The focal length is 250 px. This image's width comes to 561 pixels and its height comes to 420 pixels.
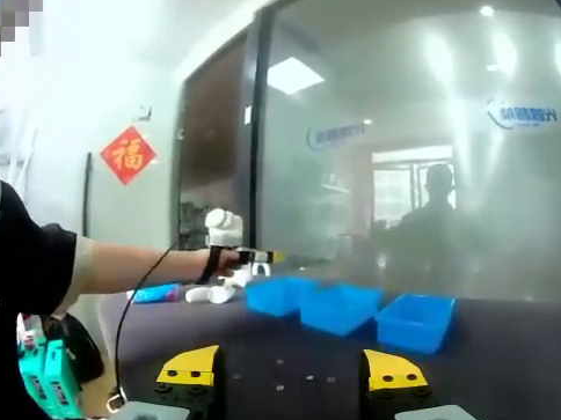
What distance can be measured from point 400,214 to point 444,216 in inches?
5.28

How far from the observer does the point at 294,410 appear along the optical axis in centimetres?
19.6

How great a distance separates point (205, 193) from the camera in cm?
155.3

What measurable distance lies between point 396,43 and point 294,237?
32.92 inches

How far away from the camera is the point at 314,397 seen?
8.60 inches

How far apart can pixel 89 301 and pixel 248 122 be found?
1.569 m

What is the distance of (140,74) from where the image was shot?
155.0 centimetres

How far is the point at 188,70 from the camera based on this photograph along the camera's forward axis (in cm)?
173.0

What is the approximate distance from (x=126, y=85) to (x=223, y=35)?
0.830 meters

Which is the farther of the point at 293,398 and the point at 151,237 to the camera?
the point at 151,237

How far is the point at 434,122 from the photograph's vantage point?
58.6cm

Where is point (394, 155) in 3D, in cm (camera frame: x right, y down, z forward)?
(33.9, -17.2, 67.5)

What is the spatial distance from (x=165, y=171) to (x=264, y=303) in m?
1.544

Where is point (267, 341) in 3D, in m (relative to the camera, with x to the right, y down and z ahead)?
(-0.025, 0.222, 0.374)

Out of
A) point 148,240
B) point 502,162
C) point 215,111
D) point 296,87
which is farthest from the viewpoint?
point 148,240

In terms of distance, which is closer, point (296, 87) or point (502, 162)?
point (502, 162)

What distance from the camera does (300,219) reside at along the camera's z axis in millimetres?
919

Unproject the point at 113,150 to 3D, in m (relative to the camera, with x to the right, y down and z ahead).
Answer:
(-1.216, -0.462, 1.454)

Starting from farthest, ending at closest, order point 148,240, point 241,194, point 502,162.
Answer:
point 148,240 → point 241,194 → point 502,162

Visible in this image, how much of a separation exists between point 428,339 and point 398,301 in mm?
143

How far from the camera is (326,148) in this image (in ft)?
2.783

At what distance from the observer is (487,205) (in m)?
0.479

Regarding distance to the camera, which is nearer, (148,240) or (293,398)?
(293,398)
